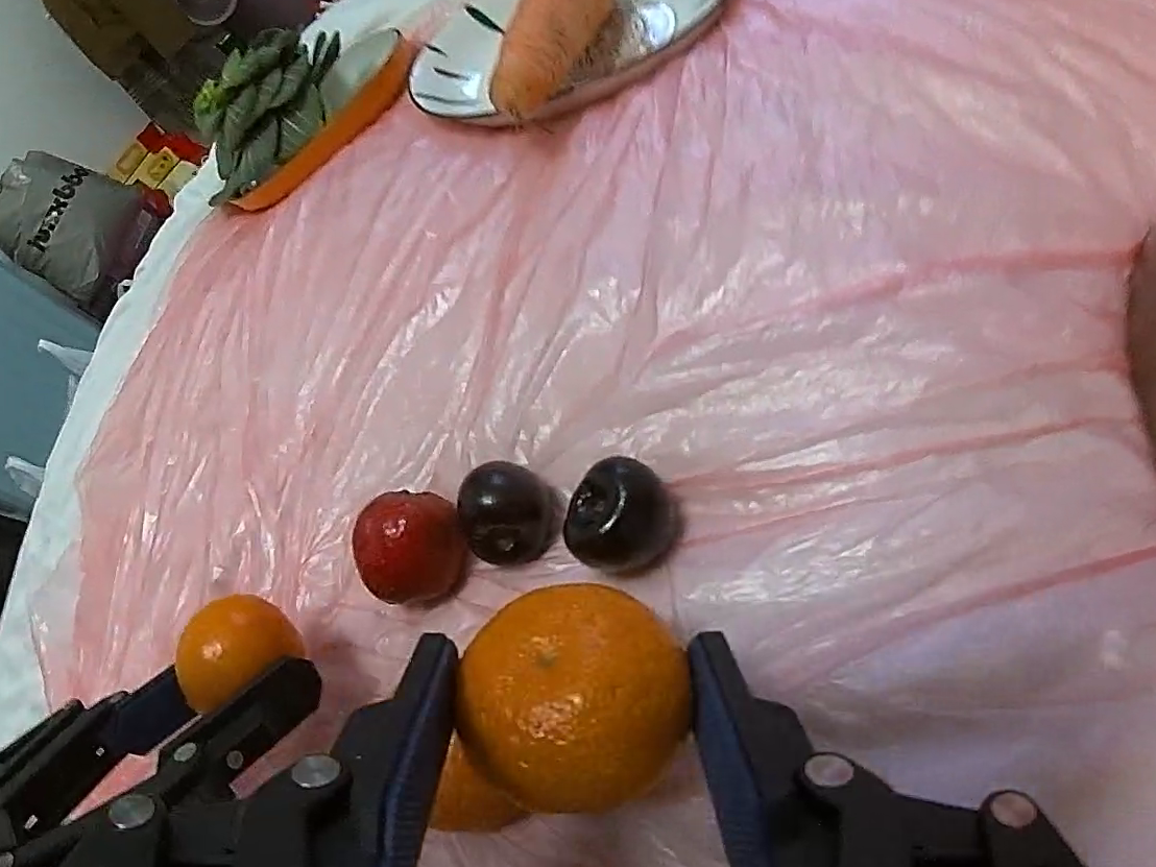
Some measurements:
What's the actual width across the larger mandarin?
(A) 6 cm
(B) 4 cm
B
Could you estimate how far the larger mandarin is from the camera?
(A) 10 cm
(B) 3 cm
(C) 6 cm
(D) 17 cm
A
